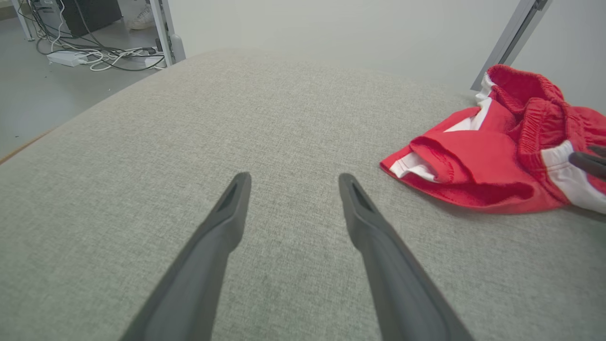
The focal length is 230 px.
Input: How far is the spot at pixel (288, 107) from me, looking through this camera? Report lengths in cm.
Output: Around 25.9 cm.
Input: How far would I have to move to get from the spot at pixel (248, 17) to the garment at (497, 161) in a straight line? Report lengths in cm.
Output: About 74.0 cm, straight-line.
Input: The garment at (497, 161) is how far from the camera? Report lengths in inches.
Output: 7.3 in.
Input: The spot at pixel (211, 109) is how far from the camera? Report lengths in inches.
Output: Depth: 9.8 in.
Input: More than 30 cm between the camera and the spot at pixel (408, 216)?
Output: No.
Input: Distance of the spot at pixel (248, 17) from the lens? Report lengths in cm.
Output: It's 68.6 cm away.
